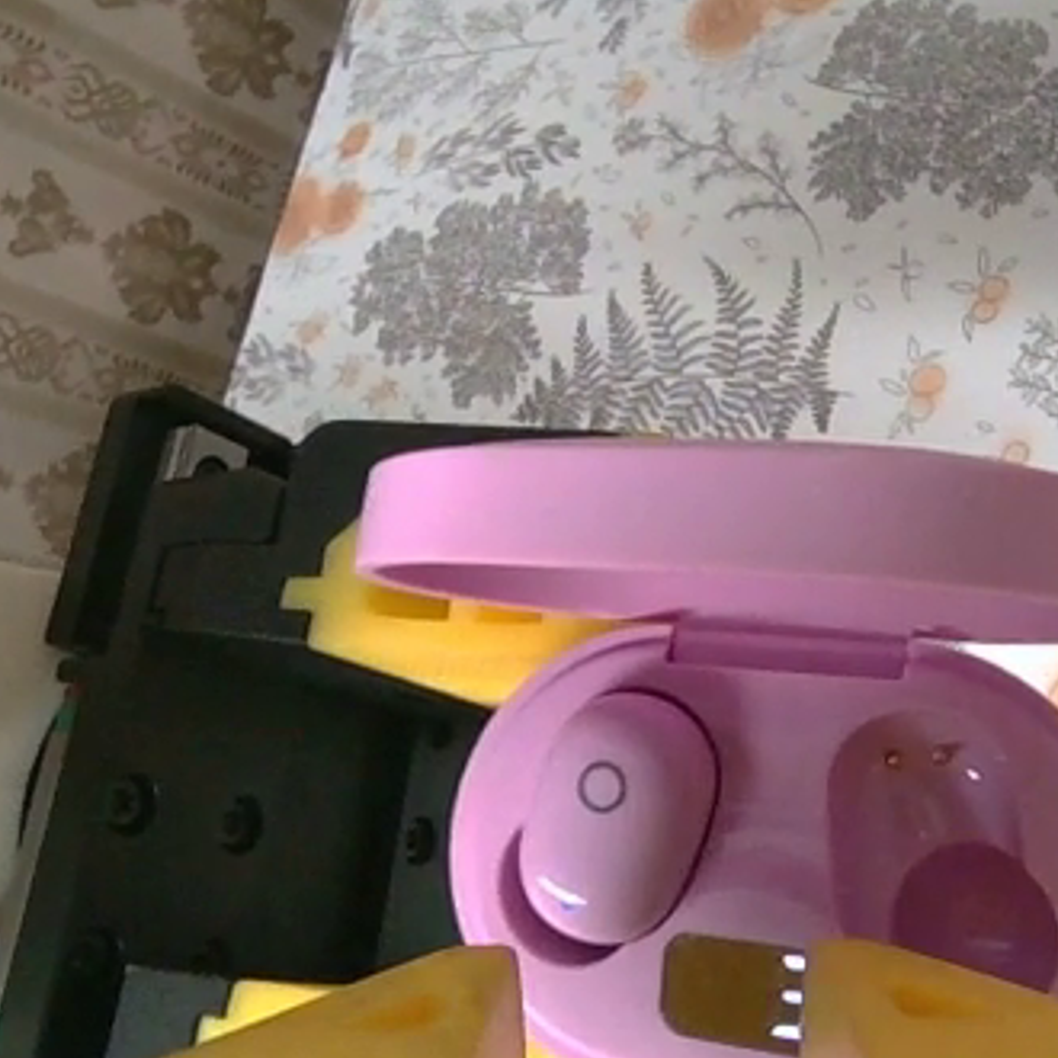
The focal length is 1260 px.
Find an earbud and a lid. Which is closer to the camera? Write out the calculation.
Earbud: at (620, 812), depth ≈ 10.5 cm
Lid: at (819, 537), depth ≈ 7.8 cm
Comparison: 7.8 < 10.5
Closer: lid
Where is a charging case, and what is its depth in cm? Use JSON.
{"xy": [912, 803], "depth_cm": 10.2}
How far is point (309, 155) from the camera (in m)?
0.69
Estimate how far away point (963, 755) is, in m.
0.10
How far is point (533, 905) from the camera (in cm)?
11.0
